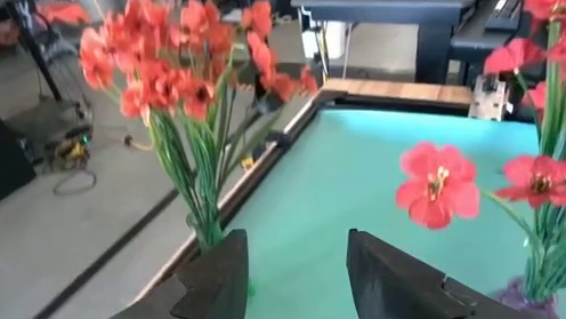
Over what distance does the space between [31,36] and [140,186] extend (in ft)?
5.26

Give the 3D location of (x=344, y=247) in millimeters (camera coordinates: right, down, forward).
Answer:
(79, 115, 482)

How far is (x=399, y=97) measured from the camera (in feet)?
2.54

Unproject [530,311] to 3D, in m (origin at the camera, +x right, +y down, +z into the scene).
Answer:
(0.174, 0.107, 0.261)

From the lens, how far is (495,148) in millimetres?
598

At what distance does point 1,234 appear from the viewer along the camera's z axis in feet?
6.27

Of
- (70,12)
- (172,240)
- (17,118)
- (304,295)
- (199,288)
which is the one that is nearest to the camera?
(199,288)

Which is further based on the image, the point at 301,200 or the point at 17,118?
the point at 17,118

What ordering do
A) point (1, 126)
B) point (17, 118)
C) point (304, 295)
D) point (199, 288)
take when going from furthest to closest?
point (17, 118)
point (1, 126)
point (304, 295)
point (199, 288)

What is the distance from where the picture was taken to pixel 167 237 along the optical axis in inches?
68.62

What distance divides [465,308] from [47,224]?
2317mm

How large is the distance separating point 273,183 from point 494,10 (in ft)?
2.19

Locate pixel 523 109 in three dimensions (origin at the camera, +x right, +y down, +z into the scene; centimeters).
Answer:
(38.6, -8.0, 61.4)

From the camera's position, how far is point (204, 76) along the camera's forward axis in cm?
29.5

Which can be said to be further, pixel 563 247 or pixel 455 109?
pixel 455 109

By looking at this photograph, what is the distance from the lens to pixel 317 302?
421 mm

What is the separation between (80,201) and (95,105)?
1355 mm

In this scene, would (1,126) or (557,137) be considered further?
(1,126)

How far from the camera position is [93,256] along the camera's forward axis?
1.70 meters

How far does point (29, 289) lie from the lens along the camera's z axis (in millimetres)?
1581

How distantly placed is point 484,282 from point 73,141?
111.03 inches

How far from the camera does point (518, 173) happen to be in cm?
20.0

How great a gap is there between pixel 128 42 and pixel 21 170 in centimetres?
250.0
